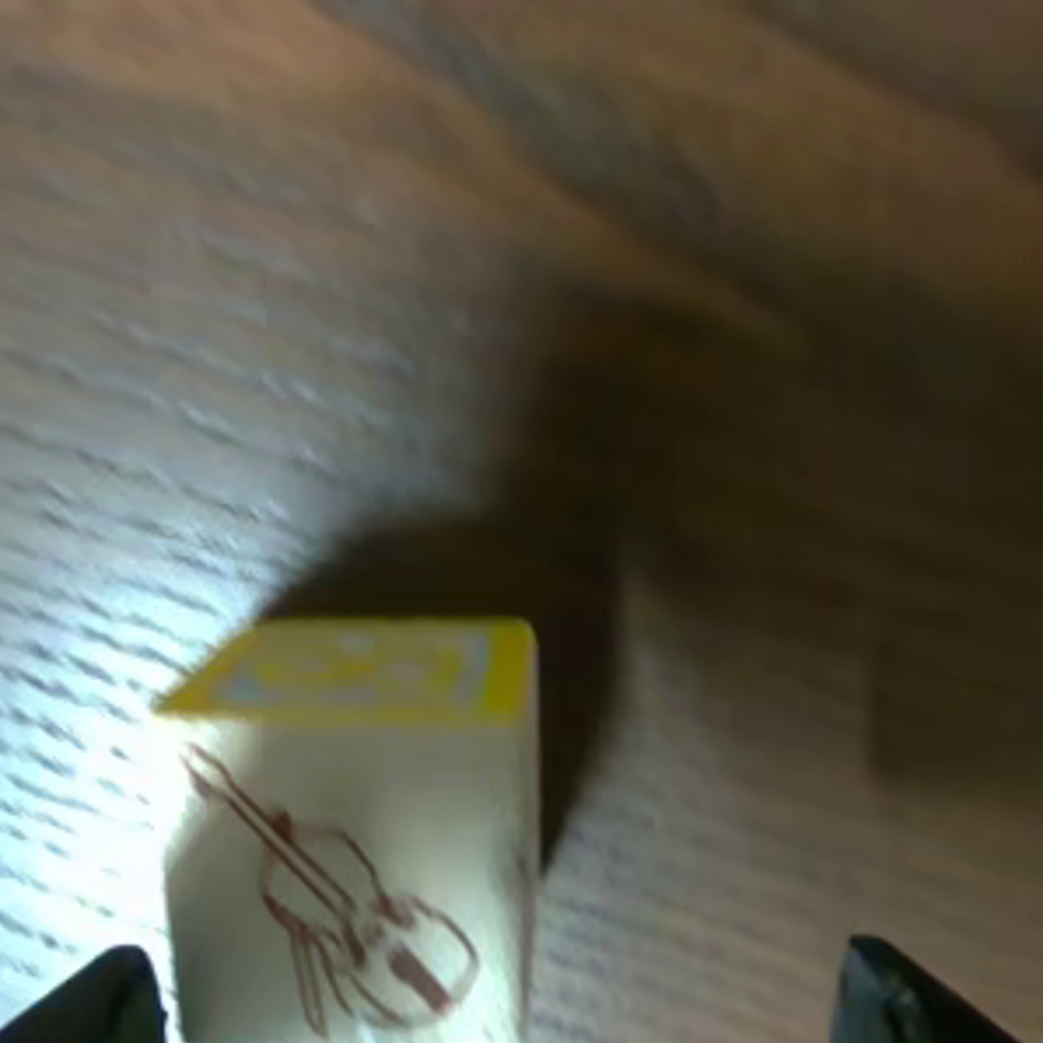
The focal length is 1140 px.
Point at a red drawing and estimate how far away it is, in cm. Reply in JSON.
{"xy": [383, 950], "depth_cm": 8.9}
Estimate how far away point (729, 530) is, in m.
0.110
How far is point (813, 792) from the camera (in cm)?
11.6
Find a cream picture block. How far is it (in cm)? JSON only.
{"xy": [351, 722], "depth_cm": 8.7}
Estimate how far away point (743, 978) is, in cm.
12.2
